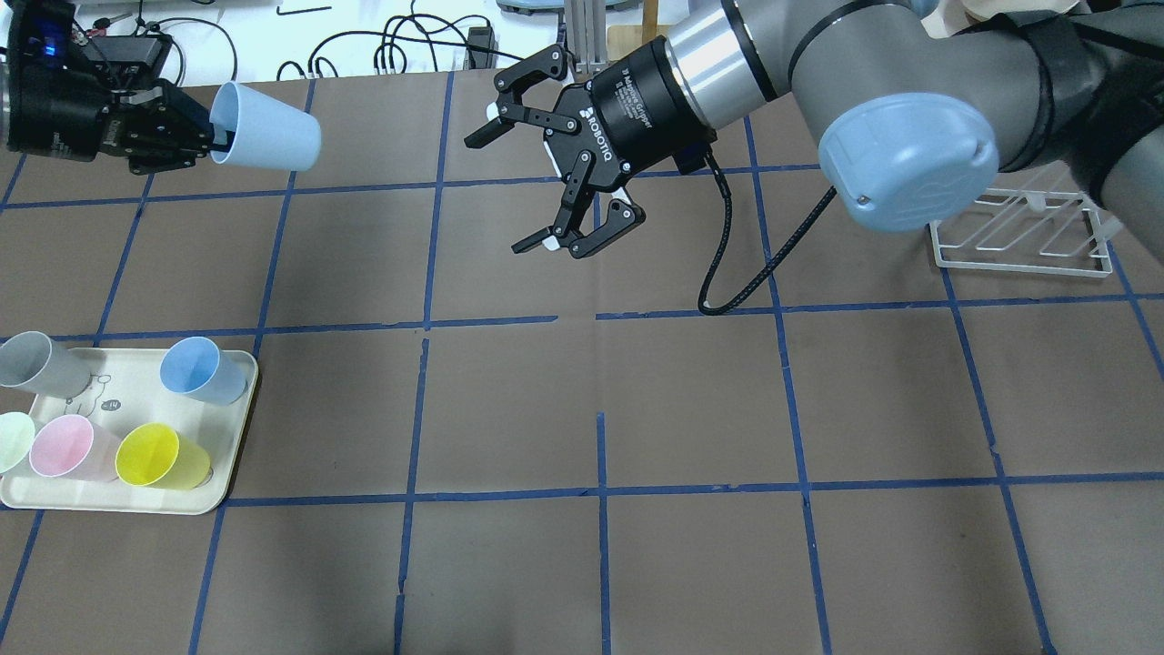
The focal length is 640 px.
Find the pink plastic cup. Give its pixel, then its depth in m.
(70, 447), 0.804 m
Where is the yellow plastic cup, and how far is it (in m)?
(150, 454), 0.796 m
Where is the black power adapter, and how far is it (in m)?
(481, 51), 1.185 m
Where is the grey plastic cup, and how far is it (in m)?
(29, 360), 0.851 m
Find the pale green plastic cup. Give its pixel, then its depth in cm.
(17, 435), 80.1 cm
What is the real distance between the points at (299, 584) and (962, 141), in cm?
79.8
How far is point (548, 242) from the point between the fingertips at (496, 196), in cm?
6.2
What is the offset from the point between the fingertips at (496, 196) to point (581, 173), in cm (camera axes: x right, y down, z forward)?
6.9, -0.6, -4.9
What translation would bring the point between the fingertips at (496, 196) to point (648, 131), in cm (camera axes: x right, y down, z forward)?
11.4, -2.6, -8.4
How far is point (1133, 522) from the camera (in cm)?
74.2
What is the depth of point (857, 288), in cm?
87.8
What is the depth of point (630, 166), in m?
0.450
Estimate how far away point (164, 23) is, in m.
1.298
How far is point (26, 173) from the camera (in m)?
1.047
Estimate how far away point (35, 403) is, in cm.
86.8
